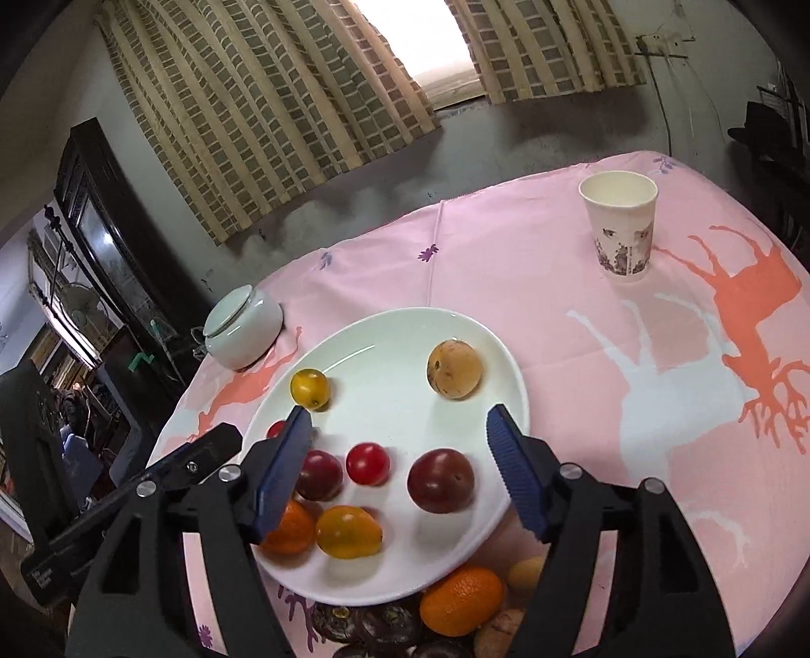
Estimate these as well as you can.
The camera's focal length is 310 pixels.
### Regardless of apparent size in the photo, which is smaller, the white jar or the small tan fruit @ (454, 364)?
small tan fruit

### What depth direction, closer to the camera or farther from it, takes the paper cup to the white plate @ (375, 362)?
farther

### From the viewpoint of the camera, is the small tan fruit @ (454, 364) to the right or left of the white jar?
right

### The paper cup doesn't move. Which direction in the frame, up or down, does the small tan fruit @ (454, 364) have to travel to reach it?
up

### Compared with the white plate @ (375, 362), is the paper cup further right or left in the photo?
right

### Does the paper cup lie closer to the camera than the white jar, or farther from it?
closer

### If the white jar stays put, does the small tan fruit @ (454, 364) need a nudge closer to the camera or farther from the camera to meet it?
farther

